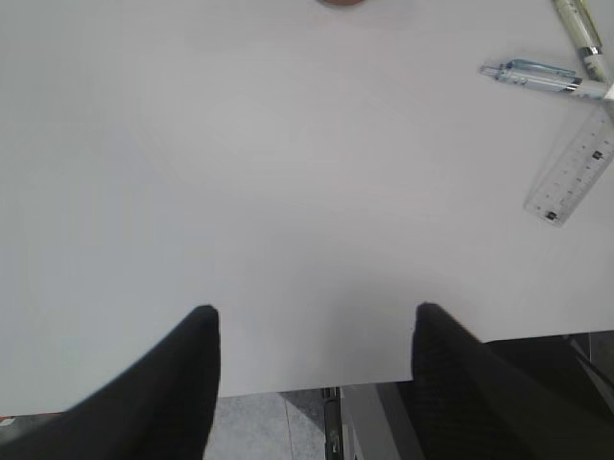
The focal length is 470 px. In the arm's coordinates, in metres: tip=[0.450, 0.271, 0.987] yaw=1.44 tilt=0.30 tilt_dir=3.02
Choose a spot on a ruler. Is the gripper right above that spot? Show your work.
Ruler: pixel (587, 157)
Spot straight below the gripper: (313, 236)
Gap right in the image ≈ 0.189 m
Gap up in the image ≈ 0.059 m
Image right, in the arm's axes = (cos(yaw), sin(yaw)) = (cos(1.44), sin(1.44)) = (0.130, 0.991)
Image up, in the arm's axes = (-sin(yaw), cos(yaw)) = (-0.991, 0.130)
Move = gap right × image right + gap up × image up = 0.189 × (0.130, 0.991) + 0.059 × (-0.991, 0.130) = (-0.034, 0.195) m
Target = tip + move = (0.450, 0.271) + (-0.034, 0.195) = (0.416, 0.466) m
Length of the move = √((-0.034)² + 0.195²) = 0.198 m
Lined up (within 0.02 m)? 0.198 ≥ 0.02, so no
